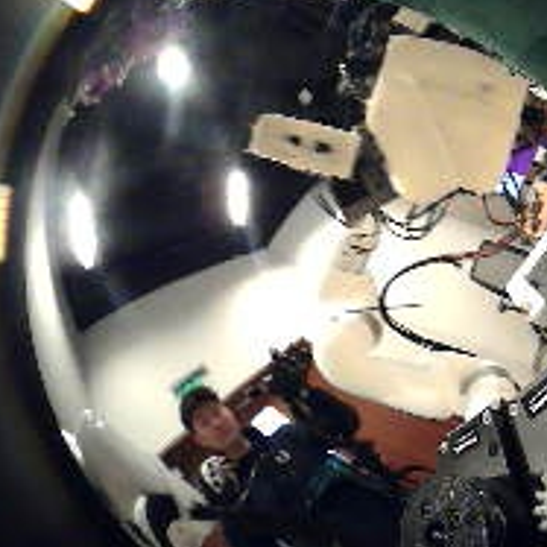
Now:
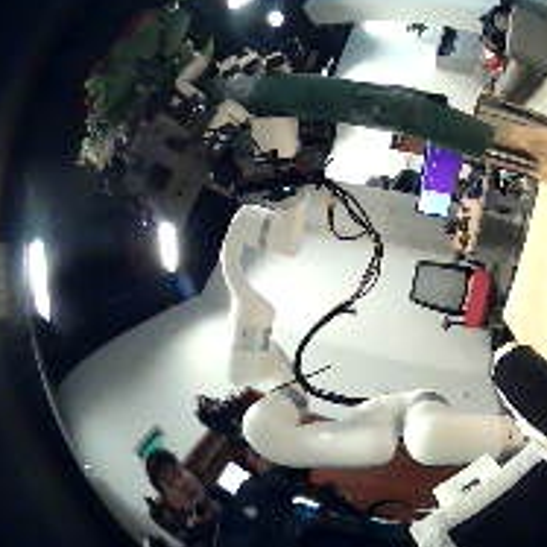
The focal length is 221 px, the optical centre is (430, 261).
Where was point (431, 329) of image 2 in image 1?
[485, 308]
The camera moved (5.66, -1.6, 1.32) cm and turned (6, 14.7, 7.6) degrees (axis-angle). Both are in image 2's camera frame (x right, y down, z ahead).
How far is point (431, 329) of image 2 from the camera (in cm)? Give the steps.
In image 1: (485, 308)
Lens distortion: small
Without the rotation = (485, 308) rotated by (-6, -14.7, -7.6) degrees = (435, 327)
Disparity in x = 435 − 431 = 4 px, too small to triangulate
Depth by eye ≈ 236.7 cm
